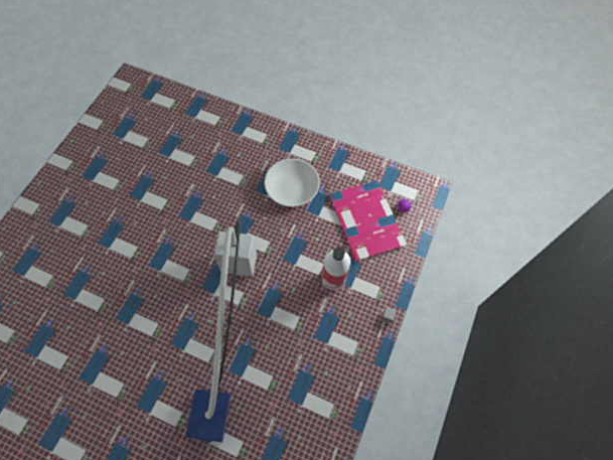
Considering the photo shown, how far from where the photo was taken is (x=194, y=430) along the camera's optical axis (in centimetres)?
114.2

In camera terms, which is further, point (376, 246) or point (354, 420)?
point (376, 246)

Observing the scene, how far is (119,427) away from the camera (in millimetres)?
1175

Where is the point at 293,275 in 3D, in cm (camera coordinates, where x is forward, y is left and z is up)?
(134.7, 3.5, -12.3)

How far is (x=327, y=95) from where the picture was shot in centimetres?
266.7

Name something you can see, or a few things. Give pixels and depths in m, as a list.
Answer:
- book (366, 220): 1.407 m
- bowl (292, 182): 1.467 m
- bottle (335, 269): 1.209 m

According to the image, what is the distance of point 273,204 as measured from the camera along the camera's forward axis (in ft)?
4.721

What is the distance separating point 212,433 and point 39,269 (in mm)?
656

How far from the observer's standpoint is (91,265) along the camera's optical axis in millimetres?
1349

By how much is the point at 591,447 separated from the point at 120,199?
1.276 m

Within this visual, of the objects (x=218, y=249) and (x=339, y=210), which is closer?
(x=218, y=249)

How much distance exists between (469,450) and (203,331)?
35.82 inches

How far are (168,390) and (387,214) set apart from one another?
744mm

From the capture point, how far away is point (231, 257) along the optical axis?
1.230m

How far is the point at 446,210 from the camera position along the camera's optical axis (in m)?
2.378

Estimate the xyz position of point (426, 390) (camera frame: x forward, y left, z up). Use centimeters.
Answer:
(202.3, -48.8, -65.1)

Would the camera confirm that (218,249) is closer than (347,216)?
Yes

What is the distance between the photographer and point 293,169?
4.843 feet
